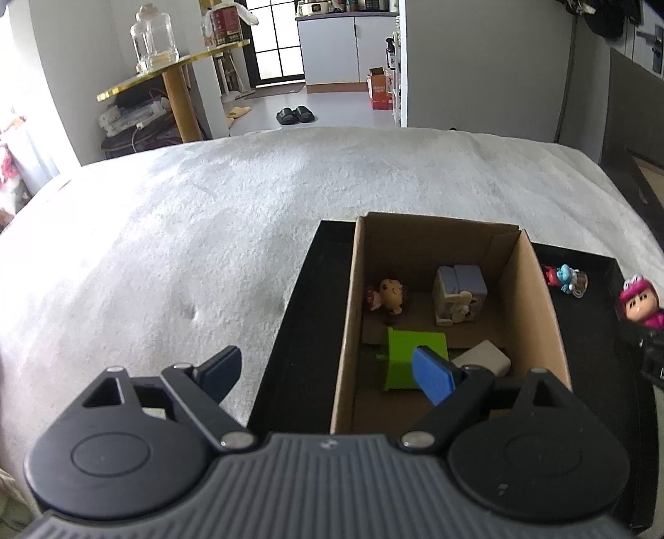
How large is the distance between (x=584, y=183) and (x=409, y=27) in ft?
3.919

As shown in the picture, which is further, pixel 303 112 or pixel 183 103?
pixel 303 112

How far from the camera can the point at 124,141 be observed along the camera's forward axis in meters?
1.153

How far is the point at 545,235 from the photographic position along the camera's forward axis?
1.240 ft

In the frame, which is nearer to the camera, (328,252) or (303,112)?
(328,252)

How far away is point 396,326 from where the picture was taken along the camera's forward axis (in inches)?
11.29

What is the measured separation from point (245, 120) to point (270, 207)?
83.30 inches

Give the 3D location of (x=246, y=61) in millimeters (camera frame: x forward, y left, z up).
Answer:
(2661, 875, 2301)

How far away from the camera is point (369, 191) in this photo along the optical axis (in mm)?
486

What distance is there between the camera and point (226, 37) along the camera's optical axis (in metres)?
0.777

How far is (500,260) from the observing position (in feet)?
0.872

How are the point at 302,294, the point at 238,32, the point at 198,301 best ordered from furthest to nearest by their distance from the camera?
the point at 238,32, the point at 198,301, the point at 302,294

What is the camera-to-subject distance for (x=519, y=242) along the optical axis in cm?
24.1

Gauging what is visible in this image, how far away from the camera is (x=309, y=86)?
8.106 feet

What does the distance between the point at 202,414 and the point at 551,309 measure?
0.226 metres

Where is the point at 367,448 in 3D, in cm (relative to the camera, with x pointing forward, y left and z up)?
(5.6, -0.8, -3.6)

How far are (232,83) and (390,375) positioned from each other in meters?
3.468

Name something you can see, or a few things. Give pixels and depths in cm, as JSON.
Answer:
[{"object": "corrugated cardboard box", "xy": [535, 290], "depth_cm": 20.7}, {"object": "boxy grey-blue toy", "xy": [459, 292], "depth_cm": 25.8}, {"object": "pale rounded block", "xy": [486, 357], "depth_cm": 23.5}, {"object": "small brown figurine", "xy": [388, 294], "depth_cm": 27.9}, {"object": "fleecy white blanket", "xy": [187, 232], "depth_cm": 45.2}, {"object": "small blue-and-white figurine", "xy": [567, 280], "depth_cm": 28.7}]
